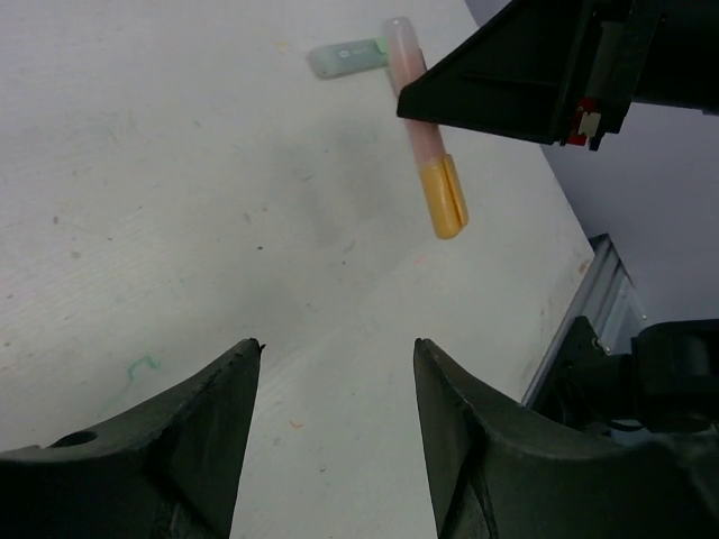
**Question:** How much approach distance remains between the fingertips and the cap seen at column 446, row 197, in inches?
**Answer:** 4.4 inches

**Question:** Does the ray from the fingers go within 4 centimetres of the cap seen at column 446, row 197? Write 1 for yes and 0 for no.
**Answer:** 0

